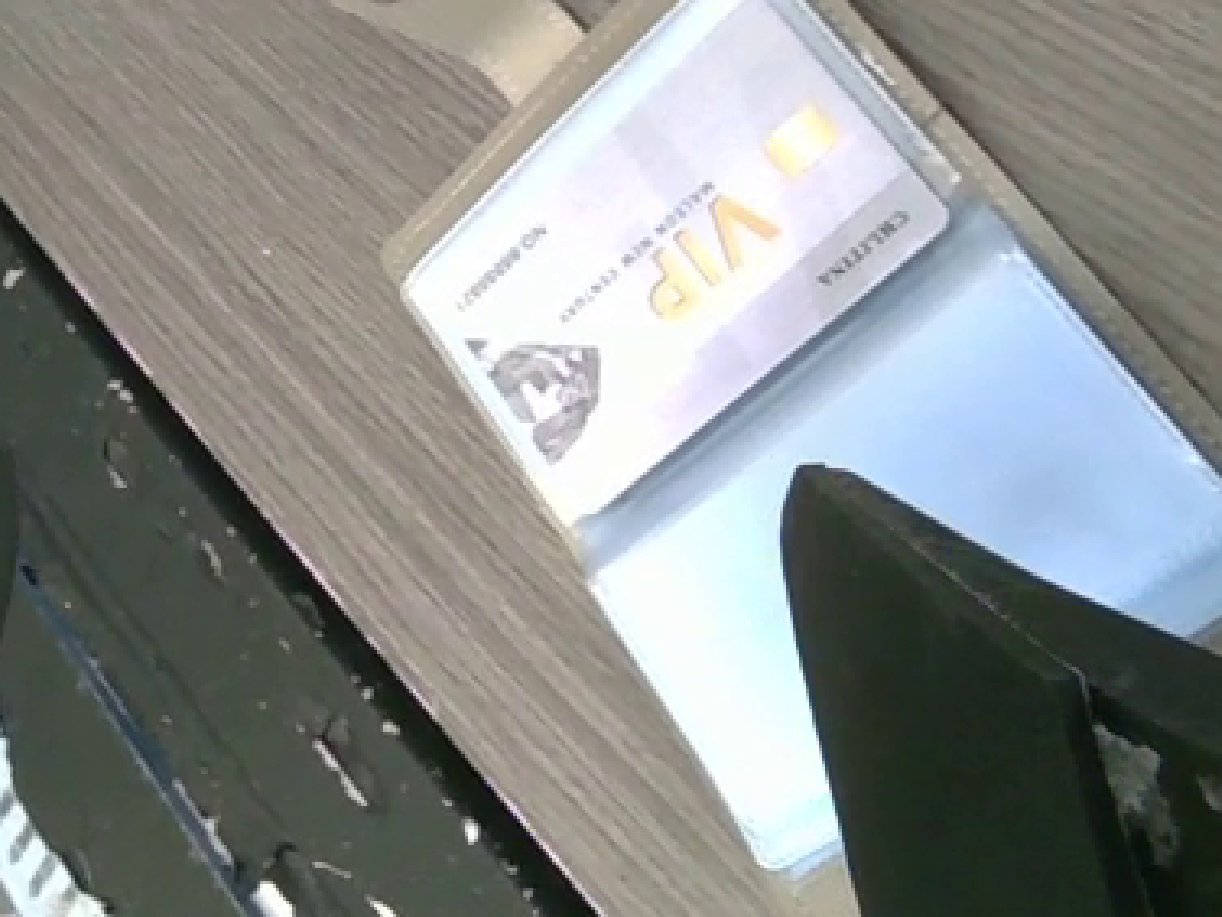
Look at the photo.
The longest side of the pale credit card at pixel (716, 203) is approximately 9 cm.
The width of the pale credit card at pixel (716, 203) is 6 cm.
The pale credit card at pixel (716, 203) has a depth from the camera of 25 cm.
